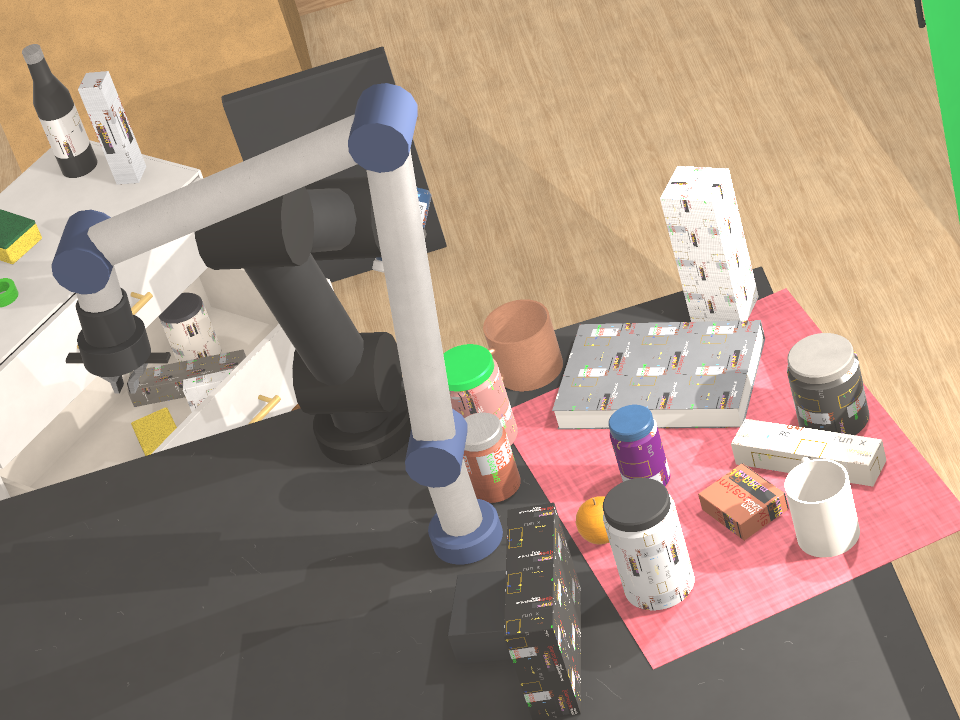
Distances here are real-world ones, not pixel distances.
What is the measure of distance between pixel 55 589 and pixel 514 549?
0.707 m

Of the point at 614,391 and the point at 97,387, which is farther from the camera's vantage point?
the point at 97,387

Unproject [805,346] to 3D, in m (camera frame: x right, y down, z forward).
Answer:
(0.406, -0.017, 3.487)

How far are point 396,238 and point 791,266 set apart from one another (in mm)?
1981

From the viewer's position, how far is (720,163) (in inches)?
210.30

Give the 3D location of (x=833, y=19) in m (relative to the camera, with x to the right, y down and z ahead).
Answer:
(0.710, -0.684, 5.611)

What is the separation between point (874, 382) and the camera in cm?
477.0

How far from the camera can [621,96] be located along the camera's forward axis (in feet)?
18.333

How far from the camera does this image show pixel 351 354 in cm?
360.4

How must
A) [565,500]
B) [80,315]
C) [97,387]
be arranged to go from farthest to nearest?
[97,387] > [565,500] > [80,315]

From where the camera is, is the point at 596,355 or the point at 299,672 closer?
the point at 299,672

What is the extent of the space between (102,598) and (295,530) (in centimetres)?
26.5

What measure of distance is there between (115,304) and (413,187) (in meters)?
0.418

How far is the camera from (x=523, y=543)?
329.6 centimetres

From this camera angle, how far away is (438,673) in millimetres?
3378

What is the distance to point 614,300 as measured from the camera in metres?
5.107

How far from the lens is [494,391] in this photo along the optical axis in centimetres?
359.1
